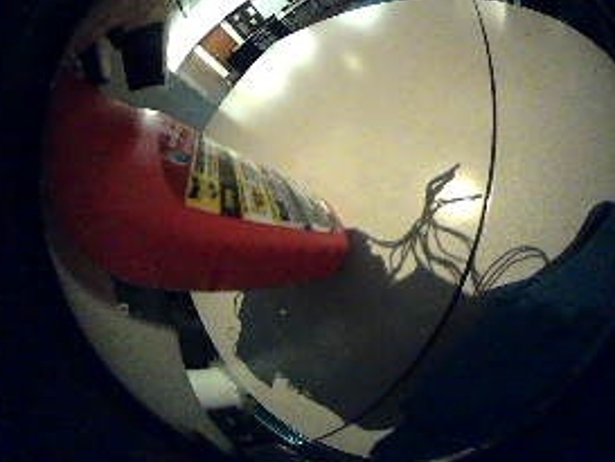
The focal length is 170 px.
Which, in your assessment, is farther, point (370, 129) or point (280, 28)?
point (280, 28)

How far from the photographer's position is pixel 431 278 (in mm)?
92

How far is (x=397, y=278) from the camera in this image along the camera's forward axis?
10.6cm

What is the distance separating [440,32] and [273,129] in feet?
0.99

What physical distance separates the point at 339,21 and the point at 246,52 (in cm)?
198.2

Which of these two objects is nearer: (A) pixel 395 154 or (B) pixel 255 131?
(A) pixel 395 154

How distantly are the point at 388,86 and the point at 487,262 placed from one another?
190mm

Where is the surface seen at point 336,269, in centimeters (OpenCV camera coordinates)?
(2.1, 3.0, 13.0)

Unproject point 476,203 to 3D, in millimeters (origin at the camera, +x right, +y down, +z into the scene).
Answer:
(107, -8, 74)

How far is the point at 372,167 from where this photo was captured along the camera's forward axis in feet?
0.41

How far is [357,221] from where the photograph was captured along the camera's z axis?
12.9cm

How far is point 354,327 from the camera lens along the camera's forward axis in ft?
0.40

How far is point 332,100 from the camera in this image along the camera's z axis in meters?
0.17

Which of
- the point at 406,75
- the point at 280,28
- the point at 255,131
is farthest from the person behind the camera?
the point at 280,28

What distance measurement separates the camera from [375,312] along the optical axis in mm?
113

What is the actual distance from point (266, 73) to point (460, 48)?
490mm

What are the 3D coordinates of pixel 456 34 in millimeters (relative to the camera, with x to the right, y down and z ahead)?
(184, -241, 54)

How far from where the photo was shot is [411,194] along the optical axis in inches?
4.09

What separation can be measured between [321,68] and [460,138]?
0.26 m

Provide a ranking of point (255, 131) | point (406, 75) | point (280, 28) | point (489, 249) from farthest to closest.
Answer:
point (280, 28) > point (255, 131) > point (406, 75) > point (489, 249)

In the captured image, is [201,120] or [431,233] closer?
[431,233]

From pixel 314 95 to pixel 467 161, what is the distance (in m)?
0.22

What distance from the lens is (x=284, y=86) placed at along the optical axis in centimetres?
25.3
